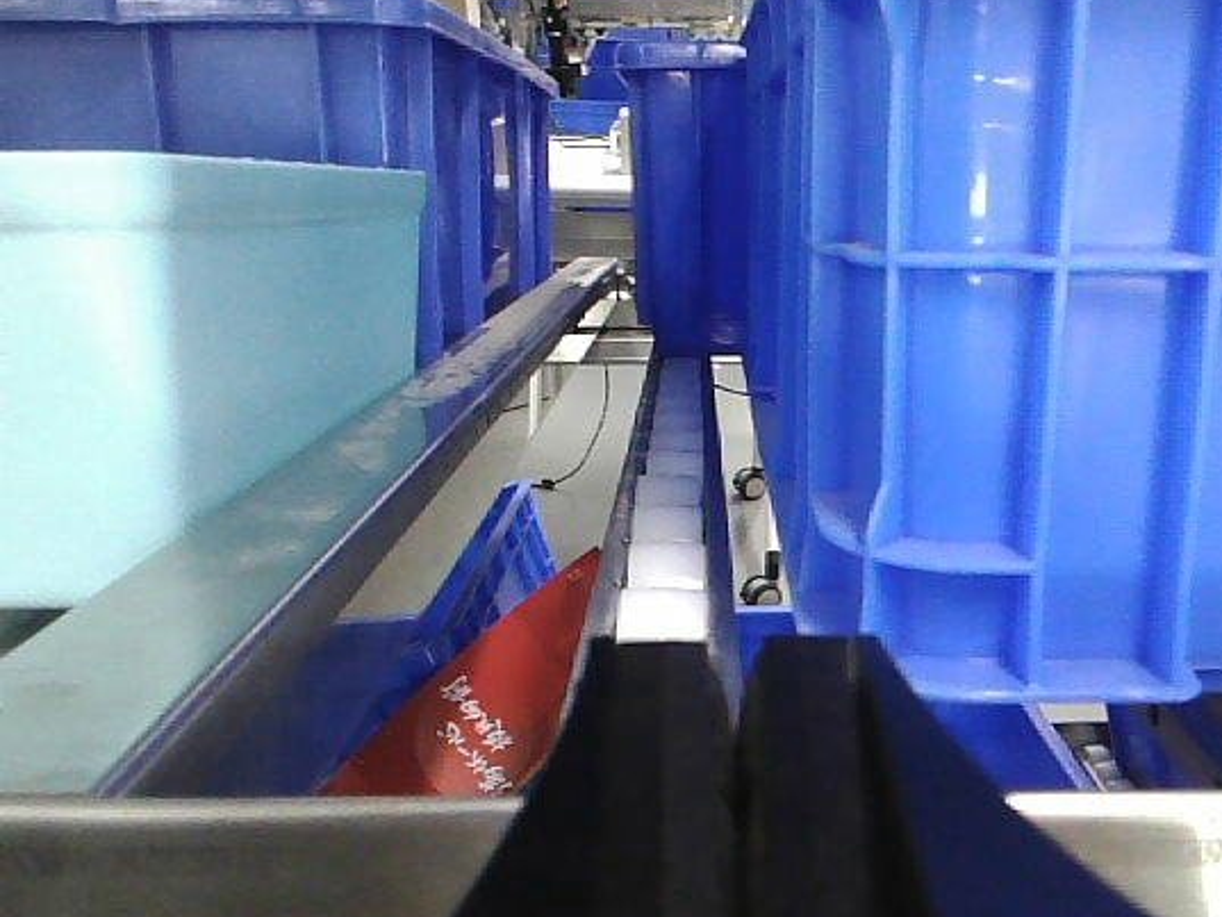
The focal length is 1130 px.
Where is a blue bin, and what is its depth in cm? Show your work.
Pixel: (686, 85)
Endpoints: (682, 44), (686, 353)
Size in the image = sqrt((686 - 682)**2 + (353 - 44)**2) = 309 px
Real size ~ 17.1 cm
Depth = focal length * real size / size in the image = 1130 * 17.1 / 309 = 62.5 cm
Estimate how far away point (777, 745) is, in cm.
9.1
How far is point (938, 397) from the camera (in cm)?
22.4
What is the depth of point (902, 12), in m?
0.20
